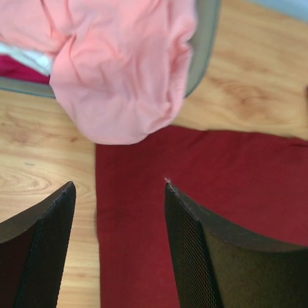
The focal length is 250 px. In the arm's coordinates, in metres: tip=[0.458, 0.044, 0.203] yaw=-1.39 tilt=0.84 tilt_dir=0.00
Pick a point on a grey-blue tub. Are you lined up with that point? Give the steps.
Grey-blue tub: pixel (203, 38)
Where the gripper would land if lowered vertically: (91, 164)
Error right in the image ≈ 0.123 m
Error up in the image ≈ 0.152 m
Image right, in the arm's axes = (cos(yaw), sin(yaw)) = (cos(-1.39), sin(-1.39)) = (0.180, -0.984)
Image up, in the arm's axes = (-sin(yaw), cos(yaw)) = (0.984, 0.180)
Move = error right · image right + error up · image up = 0.123 · (0.180, -0.984) + 0.152 · (0.984, 0.180) = (0.172, -0.094) m
Goal = tip + move = (0.458, 0.044) + (0.172, -0.094) = (0.630, -0.050) m
Distance to move = √(0.172² + (-0.094)²) = 0.196 m
Lined up (within 0.02 m)? 0.196 ≥ 0.02, so no
